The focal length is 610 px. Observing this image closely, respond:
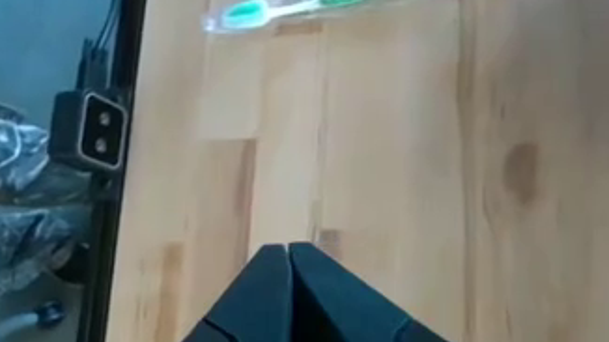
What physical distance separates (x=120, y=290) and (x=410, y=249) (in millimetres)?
188

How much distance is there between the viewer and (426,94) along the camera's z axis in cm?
37.0

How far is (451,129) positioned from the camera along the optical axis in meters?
0.362

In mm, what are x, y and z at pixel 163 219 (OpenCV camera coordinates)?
(-94, 32, 394)

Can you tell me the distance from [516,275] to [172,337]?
20.5 cm

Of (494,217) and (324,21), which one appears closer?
(494,217)

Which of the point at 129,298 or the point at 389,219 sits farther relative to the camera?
the point at 129,298

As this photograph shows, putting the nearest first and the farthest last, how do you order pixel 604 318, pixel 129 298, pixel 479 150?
1. pixel 604 318
2. pixel 479 150
3. pixel 129 298

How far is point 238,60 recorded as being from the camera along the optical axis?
0.405 m

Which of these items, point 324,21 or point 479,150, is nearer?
point 479,150

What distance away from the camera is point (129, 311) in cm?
38.7

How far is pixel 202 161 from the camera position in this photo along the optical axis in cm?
39.6

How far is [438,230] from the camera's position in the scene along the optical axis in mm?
352

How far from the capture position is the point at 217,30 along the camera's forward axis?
1.359ft

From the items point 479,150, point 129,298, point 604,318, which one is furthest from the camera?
point 129,298

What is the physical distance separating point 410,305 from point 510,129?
113 mm

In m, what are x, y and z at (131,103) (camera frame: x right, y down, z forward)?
(-0.122, -0.047, 0.418)

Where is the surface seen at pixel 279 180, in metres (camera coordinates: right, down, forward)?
(-0.017, 0.006, 0.381)

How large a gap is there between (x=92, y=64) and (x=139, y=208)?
0.102 metres

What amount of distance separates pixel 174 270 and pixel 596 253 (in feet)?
0.790

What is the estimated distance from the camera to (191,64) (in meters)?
0.414

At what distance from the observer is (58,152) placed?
0.363m

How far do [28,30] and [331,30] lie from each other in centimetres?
142.0
